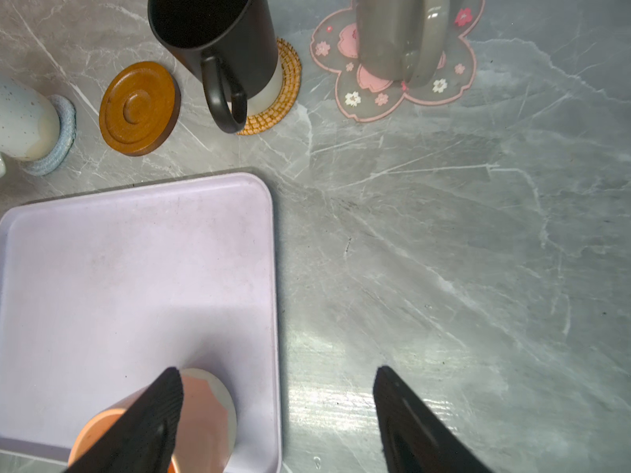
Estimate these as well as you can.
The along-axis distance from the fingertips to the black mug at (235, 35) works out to 156mm.
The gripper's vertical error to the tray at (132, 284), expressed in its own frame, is 98mm down.
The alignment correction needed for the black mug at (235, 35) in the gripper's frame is 26mm to the left and 116mm up.
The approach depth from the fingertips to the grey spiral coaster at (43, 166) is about 296mm.
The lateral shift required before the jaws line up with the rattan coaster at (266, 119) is 8mm to the left.
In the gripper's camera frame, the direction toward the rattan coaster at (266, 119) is up.
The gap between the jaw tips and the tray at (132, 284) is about 257mm.
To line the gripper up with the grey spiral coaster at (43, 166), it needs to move 311mm to the left.
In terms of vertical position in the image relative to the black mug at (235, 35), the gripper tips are further down.
